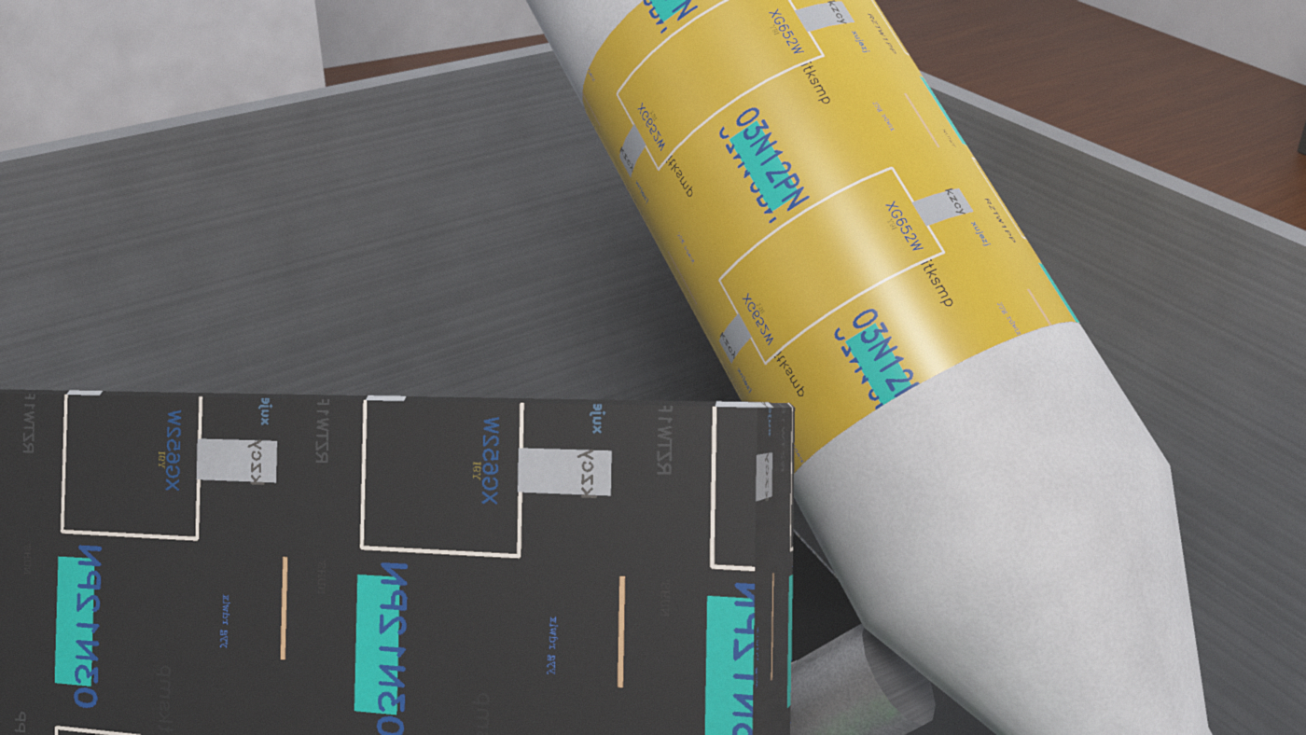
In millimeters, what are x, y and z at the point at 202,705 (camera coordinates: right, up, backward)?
(-83, -62, -246)

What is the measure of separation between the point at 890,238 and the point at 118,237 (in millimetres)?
233

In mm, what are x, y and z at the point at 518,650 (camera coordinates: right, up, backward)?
(-23, -48, -228)

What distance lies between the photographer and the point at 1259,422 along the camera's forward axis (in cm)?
35.3

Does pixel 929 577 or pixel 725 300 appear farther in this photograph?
pixel 725 300

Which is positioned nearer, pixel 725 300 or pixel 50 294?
pixel 725 300

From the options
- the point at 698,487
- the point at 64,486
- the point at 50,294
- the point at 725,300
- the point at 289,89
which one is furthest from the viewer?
the point at 289,89

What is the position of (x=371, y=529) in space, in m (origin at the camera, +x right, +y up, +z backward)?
(-0.050, -0.029, -0.237)

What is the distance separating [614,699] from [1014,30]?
301.3 centimetres

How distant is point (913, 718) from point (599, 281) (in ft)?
0.792

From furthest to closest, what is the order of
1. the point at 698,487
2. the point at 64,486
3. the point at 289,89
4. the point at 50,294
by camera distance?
the point at 289,89 > the point at 50,294 > the point at 64,486 > the point at 698,487

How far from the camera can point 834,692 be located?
1.000 feet

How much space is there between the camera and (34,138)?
163.9 centimetres

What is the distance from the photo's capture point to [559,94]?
0.454 meters

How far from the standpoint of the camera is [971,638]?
27.2cm

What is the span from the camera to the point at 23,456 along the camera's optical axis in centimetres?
25.9

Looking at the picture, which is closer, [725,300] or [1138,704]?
[1138,704]

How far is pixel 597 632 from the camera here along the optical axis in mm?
224

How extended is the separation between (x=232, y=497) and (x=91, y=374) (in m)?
0.185

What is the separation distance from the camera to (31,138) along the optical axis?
1637 mm

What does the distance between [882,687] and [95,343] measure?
0.253 meters

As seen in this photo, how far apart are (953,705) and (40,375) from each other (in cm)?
29.7

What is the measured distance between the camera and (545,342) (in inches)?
19.68
